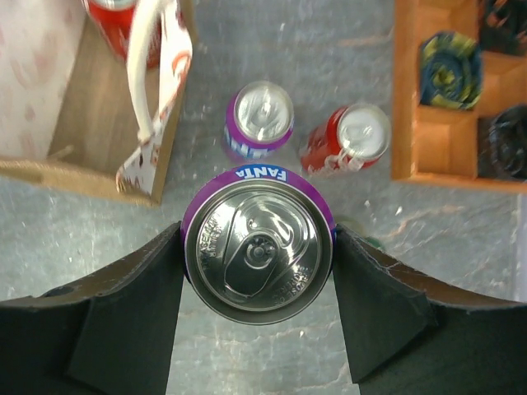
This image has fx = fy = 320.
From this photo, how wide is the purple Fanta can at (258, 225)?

roughly 5.6 centimetres

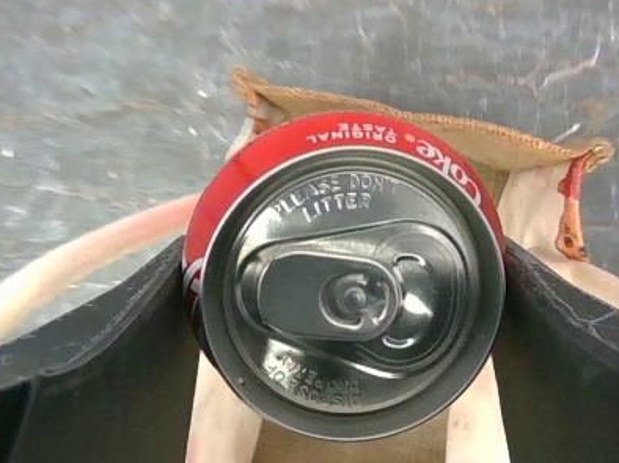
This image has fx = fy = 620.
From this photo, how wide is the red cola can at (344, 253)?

roughly 6.1 centimetres

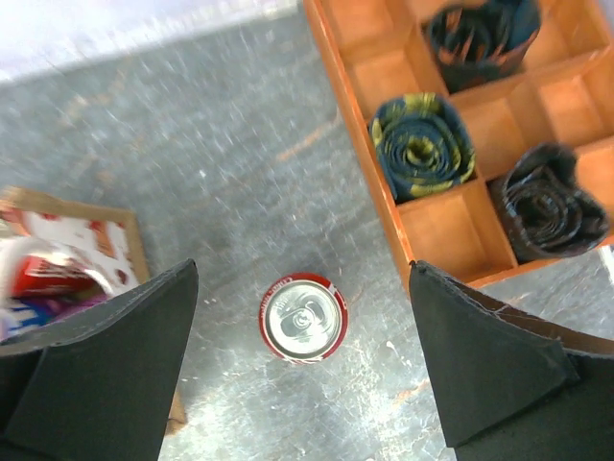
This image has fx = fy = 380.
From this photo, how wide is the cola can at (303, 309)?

roughly 6.2 centimetres

